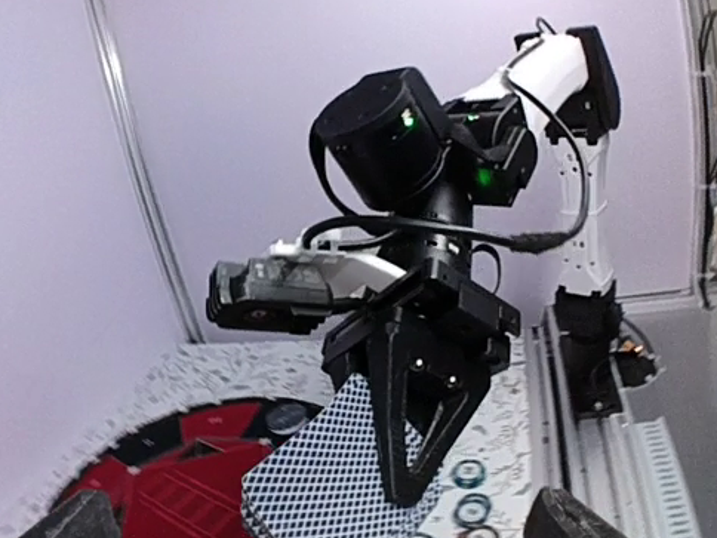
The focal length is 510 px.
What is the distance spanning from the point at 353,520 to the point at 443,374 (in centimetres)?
8.0

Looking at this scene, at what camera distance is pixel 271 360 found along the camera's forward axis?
2.914 feet

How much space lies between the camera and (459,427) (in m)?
0.228

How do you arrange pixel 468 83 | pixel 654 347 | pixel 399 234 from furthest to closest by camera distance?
pixel 468 83 → pixel 654 347 → pixel 399 234

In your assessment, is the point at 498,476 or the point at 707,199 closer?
the point at 498,476

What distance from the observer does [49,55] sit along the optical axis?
2.373 ft

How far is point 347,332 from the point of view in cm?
26.8

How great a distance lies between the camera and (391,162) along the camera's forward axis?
26.4 cm

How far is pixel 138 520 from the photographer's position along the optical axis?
546 mm

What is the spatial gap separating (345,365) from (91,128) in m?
0.825

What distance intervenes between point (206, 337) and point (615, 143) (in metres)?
0.901

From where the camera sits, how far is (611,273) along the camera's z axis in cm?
58.4

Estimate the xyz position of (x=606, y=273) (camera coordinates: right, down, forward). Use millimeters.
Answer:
(307, 5, 575)

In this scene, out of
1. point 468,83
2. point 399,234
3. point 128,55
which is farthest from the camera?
point 128,55

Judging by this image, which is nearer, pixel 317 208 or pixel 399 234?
pixel 399 234

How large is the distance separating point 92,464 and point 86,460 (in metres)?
0.020

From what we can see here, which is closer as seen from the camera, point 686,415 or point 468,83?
point 686,415

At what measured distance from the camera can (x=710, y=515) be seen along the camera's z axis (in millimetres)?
391

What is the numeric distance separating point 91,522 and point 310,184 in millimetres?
828

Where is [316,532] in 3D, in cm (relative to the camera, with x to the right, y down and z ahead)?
(-1.5, 10.1, 17.5)

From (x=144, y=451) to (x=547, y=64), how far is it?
0.730 m

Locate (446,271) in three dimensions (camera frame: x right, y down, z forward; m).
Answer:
(0.040, 0.001, 0.227)

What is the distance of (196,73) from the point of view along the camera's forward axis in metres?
0.843
